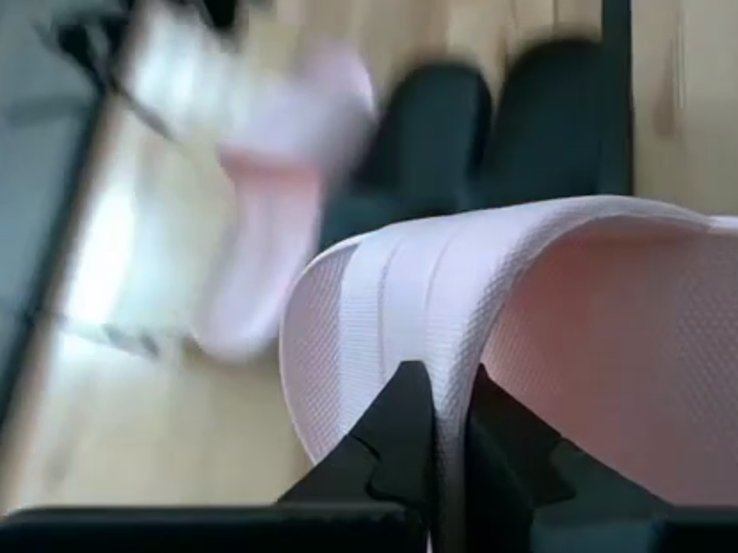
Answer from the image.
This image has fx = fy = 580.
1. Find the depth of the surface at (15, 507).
about 52.9 cm
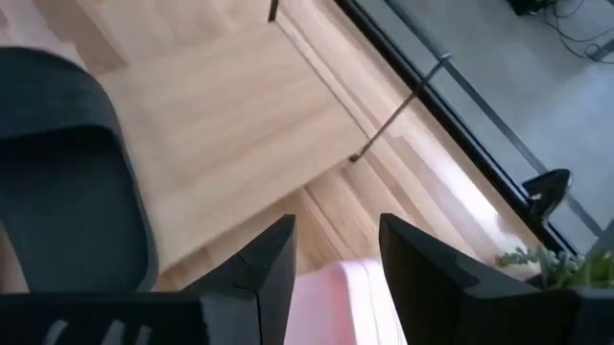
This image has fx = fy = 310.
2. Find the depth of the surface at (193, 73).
about 32.8 cm
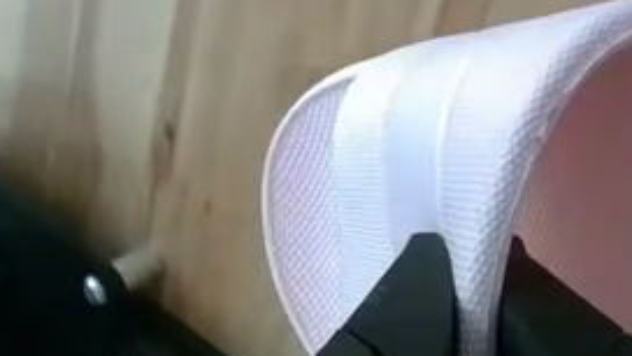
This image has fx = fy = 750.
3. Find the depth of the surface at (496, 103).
about 9.3 cm
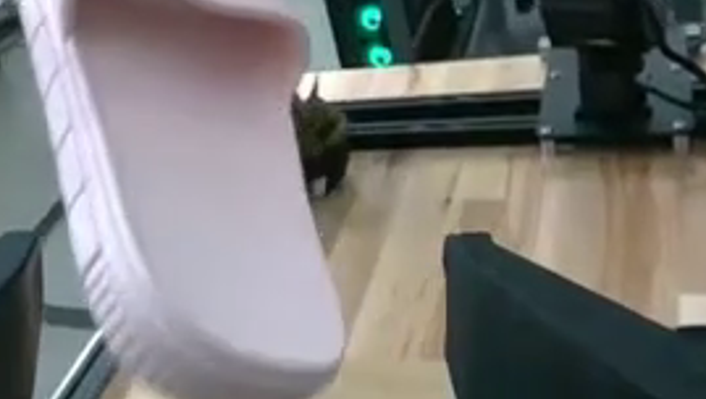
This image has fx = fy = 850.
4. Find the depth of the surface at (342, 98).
about 101.5 cm
